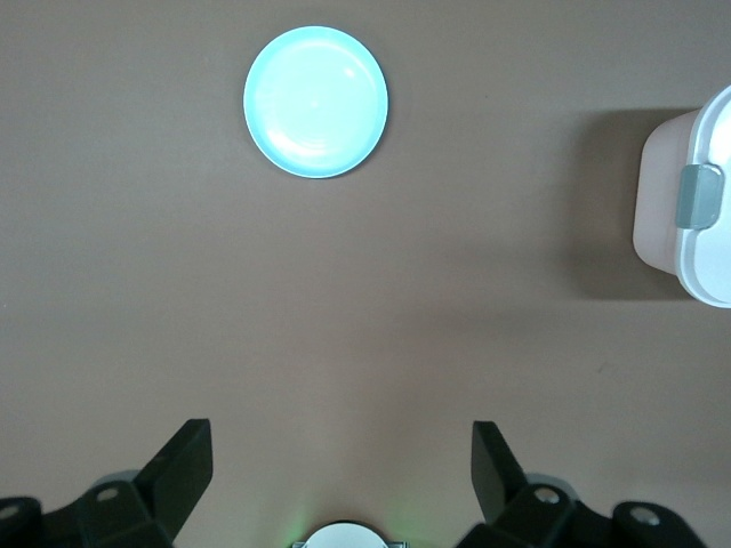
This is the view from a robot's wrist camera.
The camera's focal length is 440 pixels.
The camera is separated from the light blue plate by 57 cm.
The physical width of the light blue plate comes out to 19 cm.
